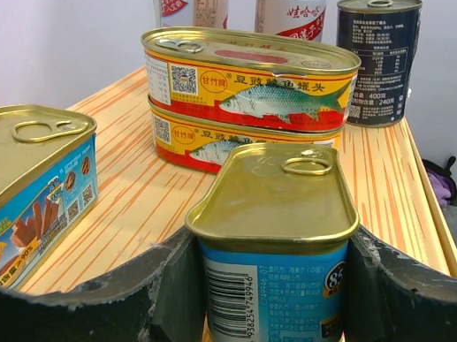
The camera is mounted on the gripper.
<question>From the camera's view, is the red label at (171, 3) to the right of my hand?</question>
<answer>no</answer>
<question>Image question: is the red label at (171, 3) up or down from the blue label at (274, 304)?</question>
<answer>up</answer>
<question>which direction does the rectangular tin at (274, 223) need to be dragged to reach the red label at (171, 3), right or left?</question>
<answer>left</answer>
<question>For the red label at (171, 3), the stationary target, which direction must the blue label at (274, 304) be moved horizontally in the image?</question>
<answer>left</answer>
